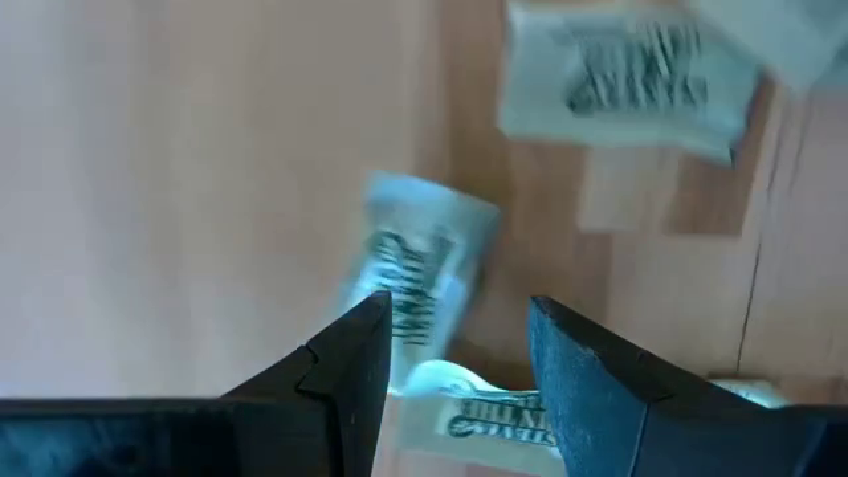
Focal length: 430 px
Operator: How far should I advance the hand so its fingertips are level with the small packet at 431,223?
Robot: ~13 millimeters
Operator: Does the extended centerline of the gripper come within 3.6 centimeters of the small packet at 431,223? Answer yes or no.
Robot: Yes
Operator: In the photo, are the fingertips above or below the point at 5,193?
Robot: Below
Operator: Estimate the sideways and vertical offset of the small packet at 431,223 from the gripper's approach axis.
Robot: 9 millimeters left / 21 millimeters up
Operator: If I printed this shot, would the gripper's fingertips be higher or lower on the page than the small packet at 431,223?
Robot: Lower
